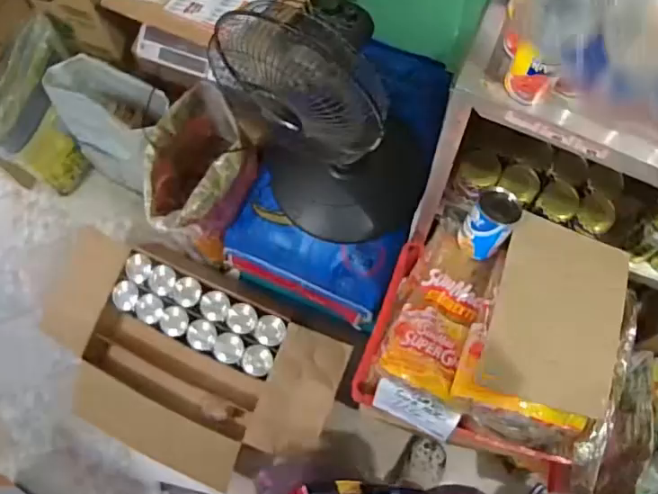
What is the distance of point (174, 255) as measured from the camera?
5.172 feet

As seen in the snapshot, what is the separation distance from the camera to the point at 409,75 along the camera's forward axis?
112.8cm

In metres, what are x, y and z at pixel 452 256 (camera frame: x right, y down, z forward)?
(0.202, 0.018, 0.895)

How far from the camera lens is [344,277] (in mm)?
1212

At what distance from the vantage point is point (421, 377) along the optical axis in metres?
0.804

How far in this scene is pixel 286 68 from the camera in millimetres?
726

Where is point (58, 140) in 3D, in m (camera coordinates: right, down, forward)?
(-0.785, -0.269, 1.425)

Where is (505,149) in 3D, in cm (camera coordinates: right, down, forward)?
(30.4, -16.5, 90.9)

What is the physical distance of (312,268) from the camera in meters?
1.244

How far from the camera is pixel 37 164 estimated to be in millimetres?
1520

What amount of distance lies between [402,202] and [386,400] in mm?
462

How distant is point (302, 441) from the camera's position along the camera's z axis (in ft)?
3.942

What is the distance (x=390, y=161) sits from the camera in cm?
119.1
